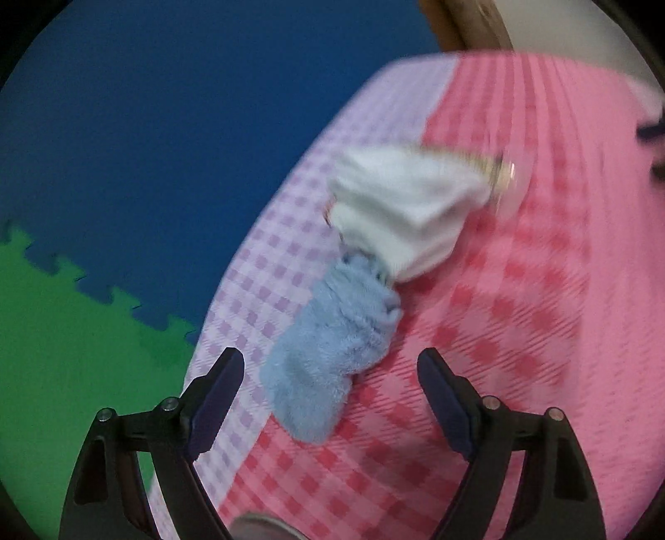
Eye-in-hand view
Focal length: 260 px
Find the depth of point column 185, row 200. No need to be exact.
approximately 9 inches

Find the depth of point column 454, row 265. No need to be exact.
approximately 6 inches

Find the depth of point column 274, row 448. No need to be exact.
approximately 6 inches

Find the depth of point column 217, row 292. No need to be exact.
approximately 11 inches

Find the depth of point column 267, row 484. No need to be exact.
approximately 6 inches

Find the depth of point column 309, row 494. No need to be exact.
approximately 5 inches

